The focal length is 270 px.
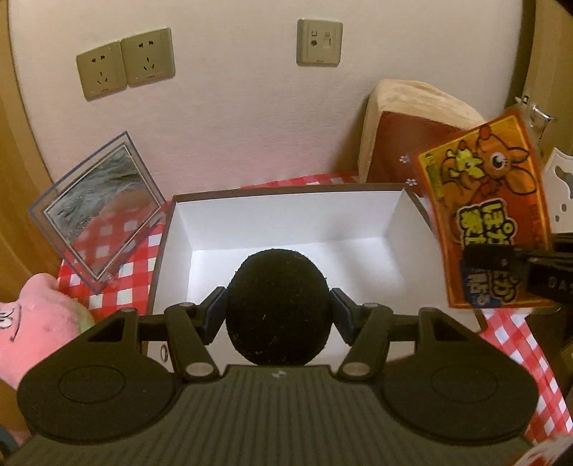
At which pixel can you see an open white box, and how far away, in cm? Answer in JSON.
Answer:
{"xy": [286, 222], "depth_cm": 39.9}

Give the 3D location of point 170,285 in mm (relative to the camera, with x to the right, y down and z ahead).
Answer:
(-129, 68, 297)

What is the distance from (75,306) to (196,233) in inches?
8.38

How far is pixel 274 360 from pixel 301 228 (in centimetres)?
30.9

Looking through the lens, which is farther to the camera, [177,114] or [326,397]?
[177,114]

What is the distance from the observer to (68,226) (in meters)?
0.303

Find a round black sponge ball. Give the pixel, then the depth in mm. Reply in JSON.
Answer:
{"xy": [277, 308], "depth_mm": 119}

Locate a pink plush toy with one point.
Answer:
(32, 323)

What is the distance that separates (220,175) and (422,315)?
1.638ft

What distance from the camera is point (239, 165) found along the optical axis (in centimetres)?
53.0

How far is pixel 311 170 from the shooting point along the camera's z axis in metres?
0.586

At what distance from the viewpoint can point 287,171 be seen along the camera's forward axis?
22.45 inches

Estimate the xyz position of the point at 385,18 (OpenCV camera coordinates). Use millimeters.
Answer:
(211, -411, 372)

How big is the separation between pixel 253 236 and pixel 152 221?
0.198m

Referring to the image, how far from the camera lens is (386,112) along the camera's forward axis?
316mm

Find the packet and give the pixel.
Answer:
[490, 215]

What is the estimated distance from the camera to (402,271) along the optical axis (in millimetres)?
390

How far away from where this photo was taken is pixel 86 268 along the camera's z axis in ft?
1.084

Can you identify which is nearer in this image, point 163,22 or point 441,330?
point 441,330

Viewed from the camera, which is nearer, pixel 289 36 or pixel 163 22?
pixel 163 22

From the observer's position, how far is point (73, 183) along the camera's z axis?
1.011 feet
